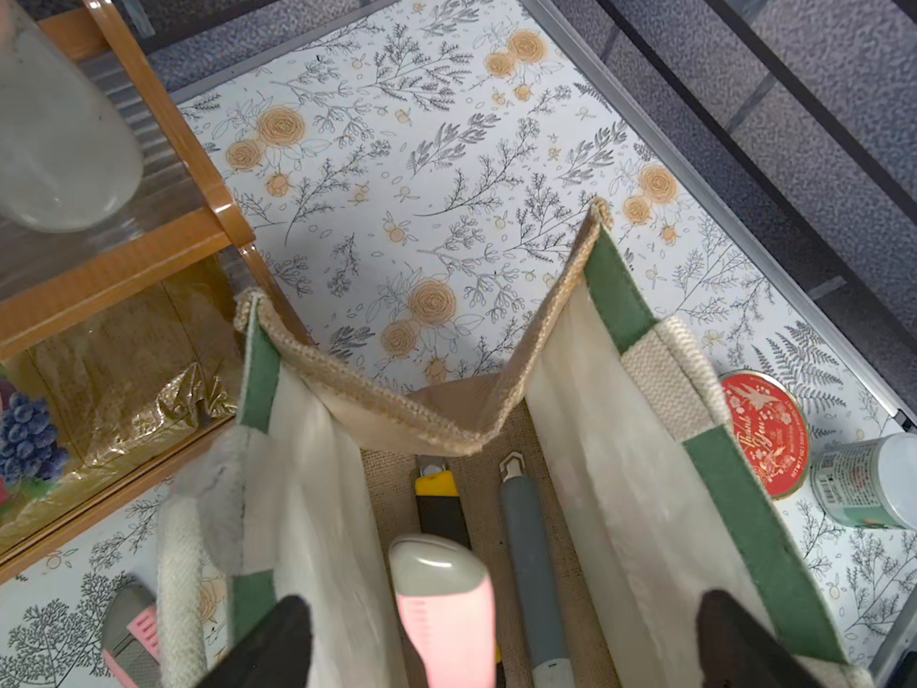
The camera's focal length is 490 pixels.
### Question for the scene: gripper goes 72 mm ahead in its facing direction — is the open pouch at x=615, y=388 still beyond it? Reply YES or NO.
YES

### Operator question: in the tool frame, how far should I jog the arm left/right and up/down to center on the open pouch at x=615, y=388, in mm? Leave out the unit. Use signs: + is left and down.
[-52, 29]

